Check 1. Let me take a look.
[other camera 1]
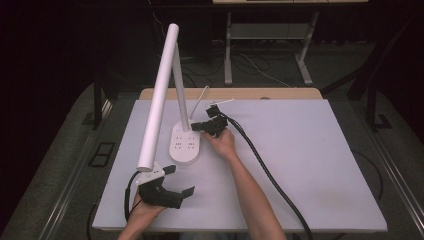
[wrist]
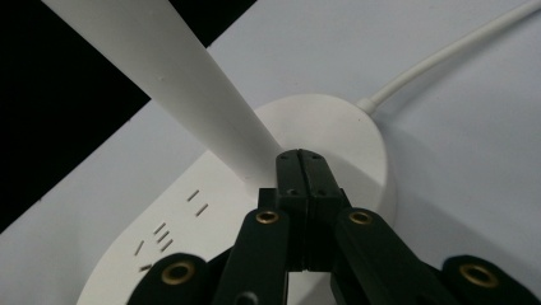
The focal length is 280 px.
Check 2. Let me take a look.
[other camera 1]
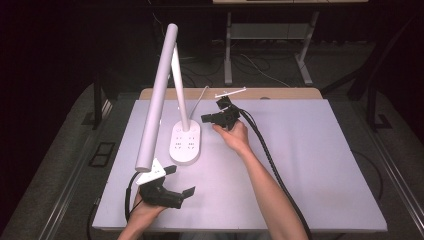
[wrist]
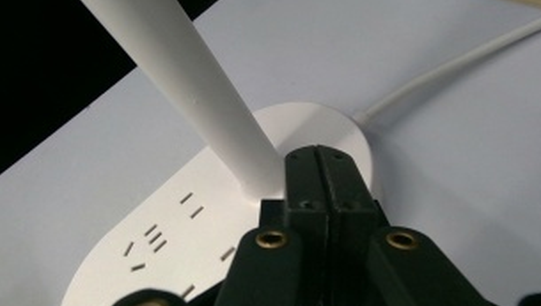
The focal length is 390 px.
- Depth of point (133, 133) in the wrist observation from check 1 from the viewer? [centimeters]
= 29.8
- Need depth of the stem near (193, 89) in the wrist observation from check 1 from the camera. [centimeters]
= 8.2
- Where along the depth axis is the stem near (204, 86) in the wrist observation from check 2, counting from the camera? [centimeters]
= 13.1
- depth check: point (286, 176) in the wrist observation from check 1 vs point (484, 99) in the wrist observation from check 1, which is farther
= point (484, 99) in the wrist observation from check 1
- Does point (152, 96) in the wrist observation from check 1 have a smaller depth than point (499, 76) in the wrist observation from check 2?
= yes
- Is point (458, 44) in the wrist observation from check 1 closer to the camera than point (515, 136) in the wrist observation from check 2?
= yes
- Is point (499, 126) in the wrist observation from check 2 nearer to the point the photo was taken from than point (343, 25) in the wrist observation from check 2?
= yes
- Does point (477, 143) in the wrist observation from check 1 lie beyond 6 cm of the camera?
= yes
